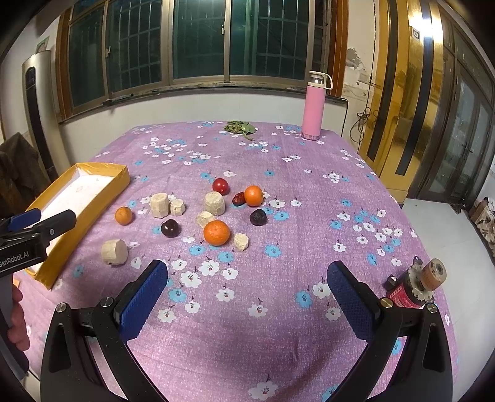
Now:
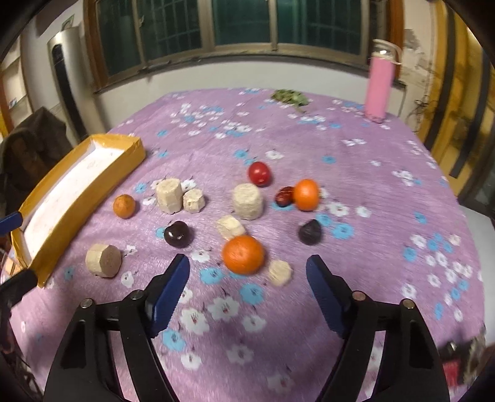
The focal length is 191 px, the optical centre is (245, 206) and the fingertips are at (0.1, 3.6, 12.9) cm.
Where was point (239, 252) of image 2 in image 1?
[214, 228]
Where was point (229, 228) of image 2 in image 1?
[205, 217]
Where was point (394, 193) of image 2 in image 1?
[322, 189]
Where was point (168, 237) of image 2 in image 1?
[164, 229]
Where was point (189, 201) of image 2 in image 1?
[175, 206]
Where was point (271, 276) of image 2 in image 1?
[237, 244]
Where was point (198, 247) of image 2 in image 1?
[185, 235]
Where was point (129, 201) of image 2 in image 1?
[128, 211]
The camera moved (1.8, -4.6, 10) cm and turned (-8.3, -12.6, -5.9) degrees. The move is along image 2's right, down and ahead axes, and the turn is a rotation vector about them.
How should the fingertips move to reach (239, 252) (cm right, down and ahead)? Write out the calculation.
Same point in image 1: (214, 228)
Lens distortion: small
Corrected for the turn = (214, 228) rotated by (8.3, 12.6, 5.9) degrees = (256, 199)
Disparity in y = 199 − 252 = -53 px
Pixels from centre = 199 − 206 = -7 px
Depth = (focal length × move down − pixels from centre × move ahead) / disparity = (191 × (-4.6) − (-7) × 10) / (-53) = (-878.6 − (-70)) / (-53) = -808.6 / (-53) = 15.3 cm
Right of the camera = (x − centre x) × depth / focal length = (239 − 245) × 15.3 / 191 = -0.5 cm
Down from the camera = (y − centre y) × depth / focal length = (252 − 206) × 15.3 / 191 = 3.7 cm
From the fingertips = (right, down, depth) − fingertips = (-0.5, 3.7, 15.3) − (0.1, 3.6, 12.9) = (-0.6, 0.1, 2.4) cm
Is that point where the fingertips would close? no
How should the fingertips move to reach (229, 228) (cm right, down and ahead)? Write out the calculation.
Same point in image 1: (205, 217)
Lens distortion: small
Corrected for the turn = (205, 217) rotated by (8.3, 12.6, 5.9) degrees = (248, 187)
Disparity in y = 187 − 228 = -41 px
Pixels from centre = 187 − 206 = -19 px
Depth = (focal length × move down − pixels from centre × move ahead) / disparity = (191 × (-4.6) − (-19) × 10) / (-41) = (-878.6 − (-190)) / (-41) = -688.6 / (-41) = 16.8 cm
Right of the camera = (x − centre x) × depth / focal length = (229 − 245) × 16.8 / 191 = -1.4 cm
Down from the camera = (y − centre y) × depth / focal length = (228 − 206) × 16.8 / 191 = 1.9 cm
From the fingertips = (right, down, depth) − fingertips = (-1.4, 1.9, 16.8) − (0.1, 3.6, 12.9) = (-1.5, -1.7, 3.9) cm
Is that point where the fingertips would close? no
